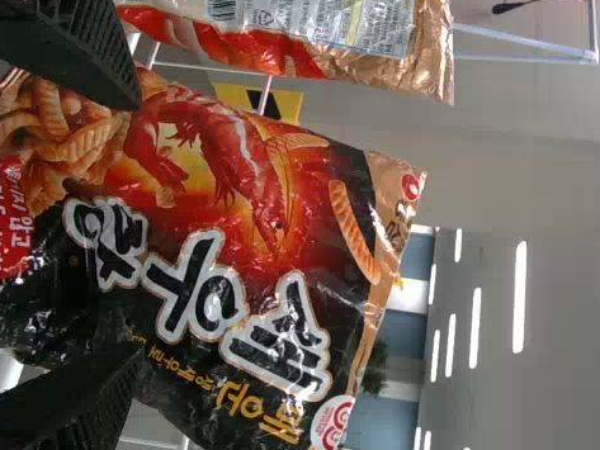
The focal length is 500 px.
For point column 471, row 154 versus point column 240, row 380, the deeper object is point column 471, row 154.
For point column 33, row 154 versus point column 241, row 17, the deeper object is point column 241, row 17.
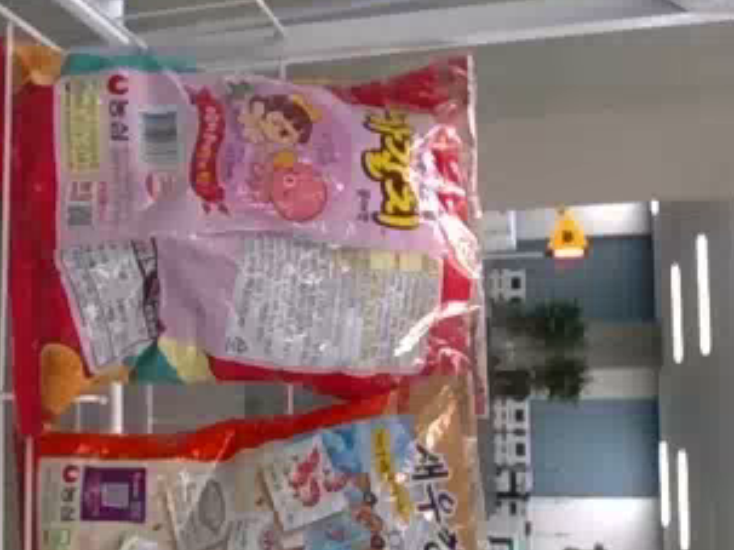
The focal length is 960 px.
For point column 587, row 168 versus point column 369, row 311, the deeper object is point column 587, row 168.
